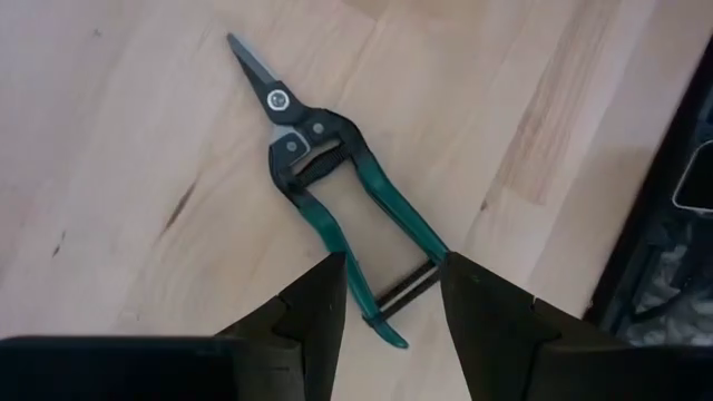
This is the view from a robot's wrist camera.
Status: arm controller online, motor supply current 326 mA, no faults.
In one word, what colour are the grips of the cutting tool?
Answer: Green
Tell me the distance between the camera and the spot at <540, 169>. (in centimetres) Round it.
Answer: About 22 cm from the camera.
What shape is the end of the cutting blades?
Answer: The blades taper to a narrow point.
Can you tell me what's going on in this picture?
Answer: A pair of green-handled pruning shears lies on a light wooden surface, with two dark gripper fingers at the bottom edge and part of a black object on the right.
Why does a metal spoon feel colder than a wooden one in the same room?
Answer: Metal conducts heat away from your hand faster than wood does.
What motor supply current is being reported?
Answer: The motor supply current is 326 mA.
